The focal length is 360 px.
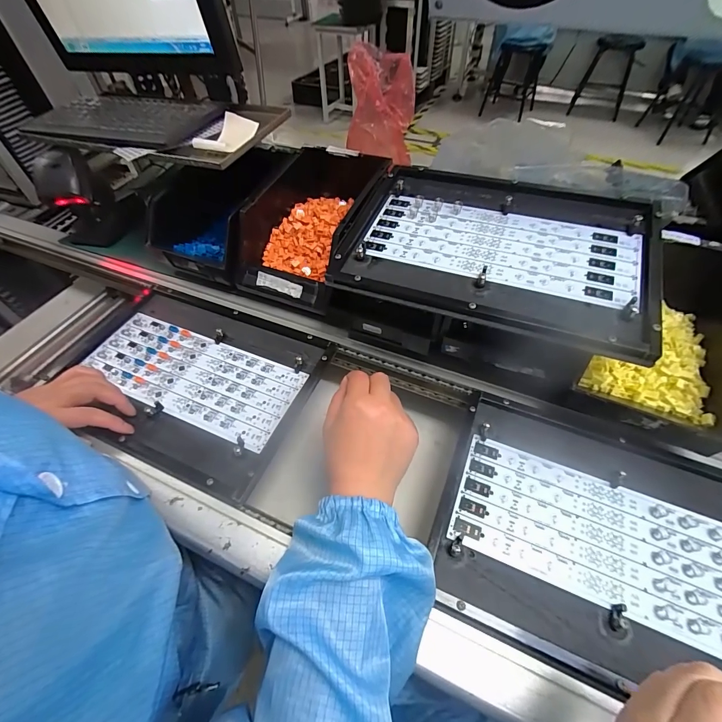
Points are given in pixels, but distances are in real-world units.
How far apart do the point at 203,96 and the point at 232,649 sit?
82.6 cm

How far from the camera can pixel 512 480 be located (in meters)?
0.380

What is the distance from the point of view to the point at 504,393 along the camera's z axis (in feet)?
1.442

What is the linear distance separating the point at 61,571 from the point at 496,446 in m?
0.382

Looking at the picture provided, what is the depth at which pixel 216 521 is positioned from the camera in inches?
13.97

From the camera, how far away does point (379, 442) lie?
318 mm

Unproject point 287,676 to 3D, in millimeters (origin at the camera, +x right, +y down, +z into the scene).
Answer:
(-52, 224, 253)

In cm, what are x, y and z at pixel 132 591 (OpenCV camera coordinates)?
(-15.3, 15.5, 24.0)

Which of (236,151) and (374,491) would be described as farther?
(236,151)

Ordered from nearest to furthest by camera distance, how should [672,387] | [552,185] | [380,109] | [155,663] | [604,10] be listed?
[155,663]
[604,10]
[672,387]
[552,185]
[380,109]

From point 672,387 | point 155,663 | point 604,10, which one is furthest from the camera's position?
point 672,387

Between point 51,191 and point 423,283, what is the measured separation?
0.591 meters

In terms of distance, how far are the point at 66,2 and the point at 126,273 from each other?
0.372m

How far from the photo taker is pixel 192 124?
1.808ft

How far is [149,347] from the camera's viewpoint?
1.652ft

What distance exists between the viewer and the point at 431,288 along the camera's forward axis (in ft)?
1.239

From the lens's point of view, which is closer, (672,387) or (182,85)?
(672,387)

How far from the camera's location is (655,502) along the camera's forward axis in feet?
1.180

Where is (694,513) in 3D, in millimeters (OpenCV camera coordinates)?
(329, 150, 352)

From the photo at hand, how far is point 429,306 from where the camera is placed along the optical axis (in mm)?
373

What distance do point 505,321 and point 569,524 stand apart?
0.210 m

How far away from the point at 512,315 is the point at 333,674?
0.323 m

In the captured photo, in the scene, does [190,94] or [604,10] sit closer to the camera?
[604,10]
